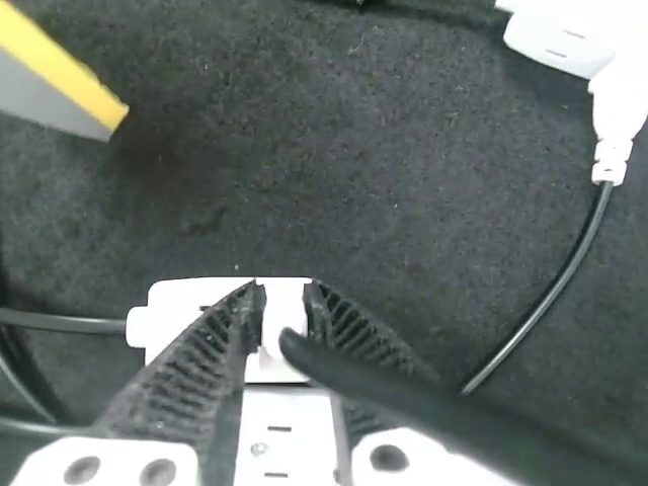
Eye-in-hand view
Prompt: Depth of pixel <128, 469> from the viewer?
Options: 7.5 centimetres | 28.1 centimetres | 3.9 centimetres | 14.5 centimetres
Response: 7.5 centimetres

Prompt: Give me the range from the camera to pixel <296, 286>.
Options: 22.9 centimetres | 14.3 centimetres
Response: 14.3 centimetres

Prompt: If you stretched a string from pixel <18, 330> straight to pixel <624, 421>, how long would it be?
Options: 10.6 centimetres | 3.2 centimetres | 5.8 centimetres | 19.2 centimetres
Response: 19.2 centimetres

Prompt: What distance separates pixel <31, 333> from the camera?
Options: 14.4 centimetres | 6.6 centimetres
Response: 14.4 centimetres

